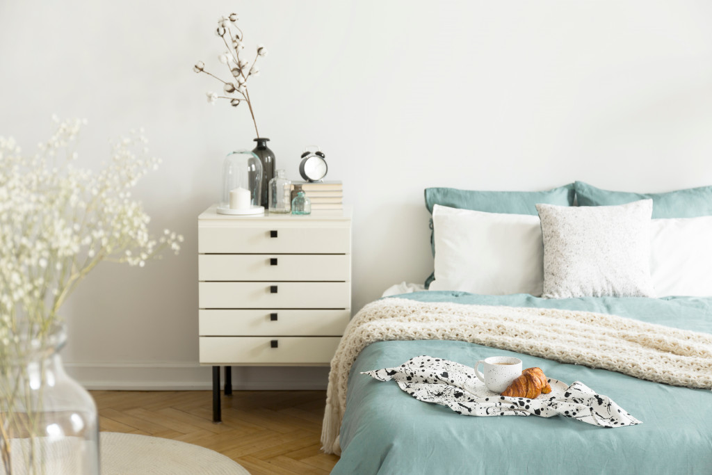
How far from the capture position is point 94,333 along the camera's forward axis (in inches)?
123

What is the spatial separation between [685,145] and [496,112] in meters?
0.91

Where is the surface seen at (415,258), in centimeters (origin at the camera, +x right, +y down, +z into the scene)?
(28, 10, 312)

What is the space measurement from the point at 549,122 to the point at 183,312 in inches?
76.6

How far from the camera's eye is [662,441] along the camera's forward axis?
4.53ft

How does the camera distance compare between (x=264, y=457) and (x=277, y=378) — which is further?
(x=277, y=378)

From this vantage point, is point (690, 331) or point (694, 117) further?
point (694, 117)

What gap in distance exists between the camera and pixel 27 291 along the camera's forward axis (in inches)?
30.3

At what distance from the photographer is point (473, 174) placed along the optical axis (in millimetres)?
3064

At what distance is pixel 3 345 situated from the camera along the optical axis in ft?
2.50

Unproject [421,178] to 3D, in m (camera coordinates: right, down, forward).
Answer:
(0.31, -0.28, 3.07)

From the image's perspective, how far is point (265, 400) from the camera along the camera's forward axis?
9.82ft

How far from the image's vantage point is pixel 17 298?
76 centimetres

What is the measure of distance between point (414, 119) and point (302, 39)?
24.8 inches

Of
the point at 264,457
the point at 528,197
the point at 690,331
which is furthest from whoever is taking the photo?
the point at 528,197

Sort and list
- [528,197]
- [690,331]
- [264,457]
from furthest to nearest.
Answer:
1. [528,197]
2. [264,457]
3. [690,331]

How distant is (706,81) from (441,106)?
4.06 feet

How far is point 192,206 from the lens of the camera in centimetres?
305

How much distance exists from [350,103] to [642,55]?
1.37 meters

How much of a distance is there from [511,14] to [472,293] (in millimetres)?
1300

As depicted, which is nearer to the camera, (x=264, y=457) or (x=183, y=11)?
(x=264, y=457)

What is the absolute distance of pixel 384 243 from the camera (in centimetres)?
311

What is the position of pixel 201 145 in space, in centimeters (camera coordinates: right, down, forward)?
(-71, -42, 302)
